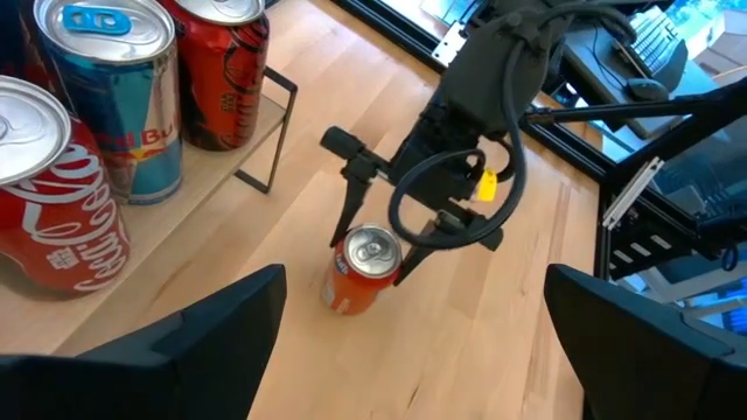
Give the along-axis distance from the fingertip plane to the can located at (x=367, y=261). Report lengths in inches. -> 8.1
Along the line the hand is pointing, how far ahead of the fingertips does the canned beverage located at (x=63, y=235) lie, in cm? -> 5.8
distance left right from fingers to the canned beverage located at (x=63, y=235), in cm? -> left 15.2
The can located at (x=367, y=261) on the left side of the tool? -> yes
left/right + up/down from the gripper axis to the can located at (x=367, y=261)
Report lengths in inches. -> left 0.8, down 3.9
